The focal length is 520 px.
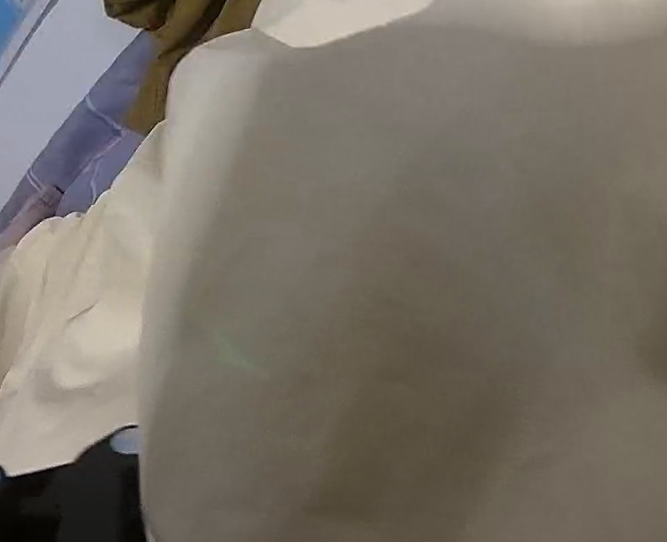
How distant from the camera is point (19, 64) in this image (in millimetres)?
468

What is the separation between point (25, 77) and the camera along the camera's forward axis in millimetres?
482

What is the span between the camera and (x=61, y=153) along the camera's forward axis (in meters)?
0.548

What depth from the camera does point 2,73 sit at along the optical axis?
0.473 metres

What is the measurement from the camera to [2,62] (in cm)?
46.1

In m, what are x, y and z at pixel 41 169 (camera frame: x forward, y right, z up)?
(0.570, -0.362, 0.119)

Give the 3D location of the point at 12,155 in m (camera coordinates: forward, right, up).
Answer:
(0.579, -0.419, 0.142)

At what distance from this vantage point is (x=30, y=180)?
586 mm

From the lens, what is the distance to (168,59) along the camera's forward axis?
1.148ft

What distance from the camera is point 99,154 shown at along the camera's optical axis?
52.4 cm

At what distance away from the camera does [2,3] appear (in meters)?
0.401

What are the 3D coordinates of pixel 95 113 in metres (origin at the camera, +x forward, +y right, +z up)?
(0.503, -0.256, 0.166)
